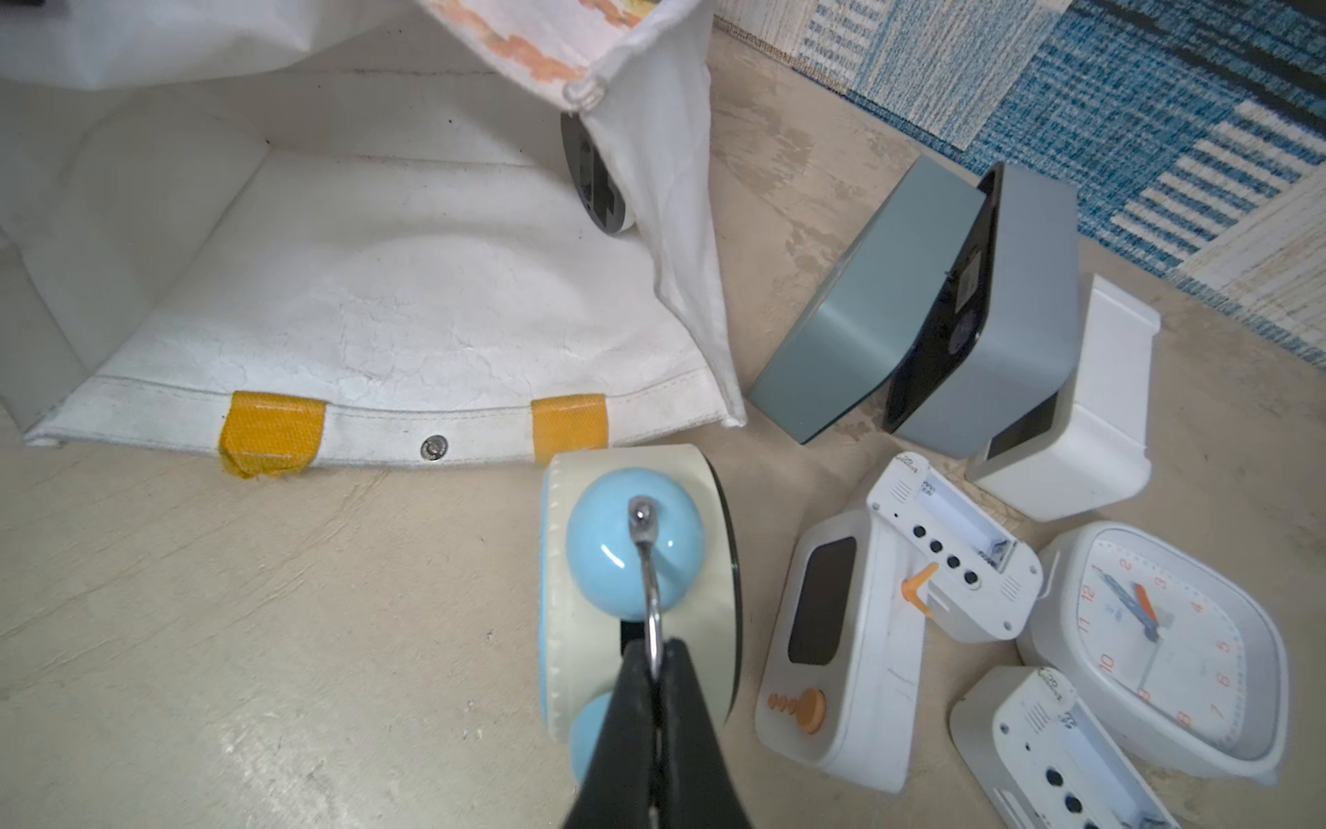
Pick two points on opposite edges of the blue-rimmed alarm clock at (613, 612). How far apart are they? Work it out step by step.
Physical size ≈ 5.5 cm
Endpoints: (541, 612), (740, 612)
Apparent size = 740 − 541 = 199 px
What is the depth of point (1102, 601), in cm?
23.6
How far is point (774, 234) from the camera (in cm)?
36.5
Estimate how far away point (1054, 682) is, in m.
0.214
